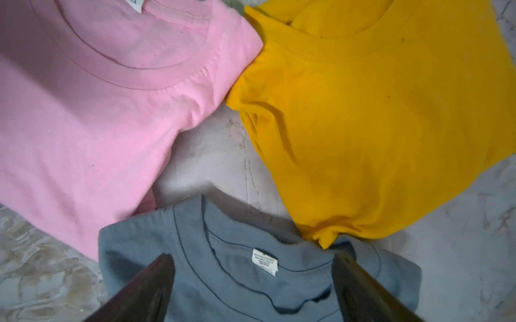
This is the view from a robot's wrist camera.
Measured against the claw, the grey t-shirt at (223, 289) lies left.
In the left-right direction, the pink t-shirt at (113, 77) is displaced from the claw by thirteen centimetres to the left.
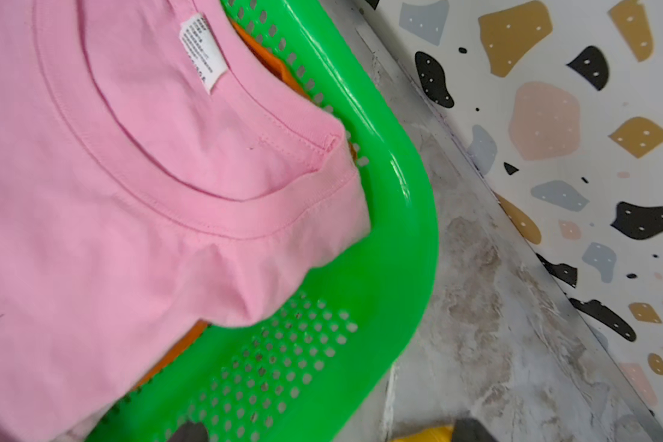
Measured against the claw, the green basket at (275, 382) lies left.
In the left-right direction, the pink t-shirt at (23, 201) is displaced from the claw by fourteen centimetres to the left.
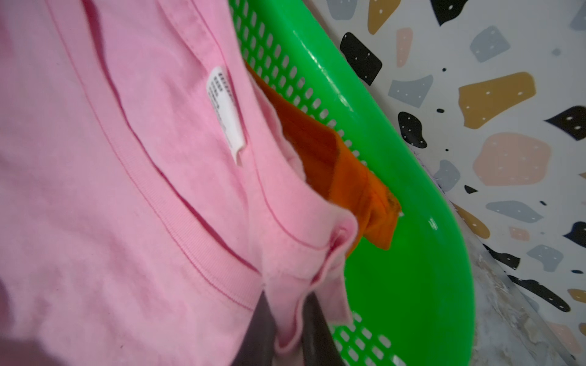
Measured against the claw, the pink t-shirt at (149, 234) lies left.
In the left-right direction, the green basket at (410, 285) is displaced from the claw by seven centimetres to the right.
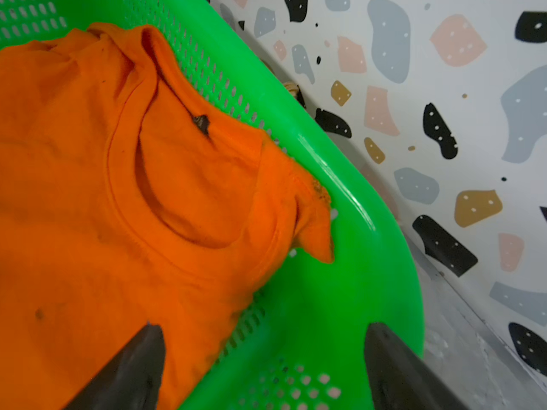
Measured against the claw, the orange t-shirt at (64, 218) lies left.
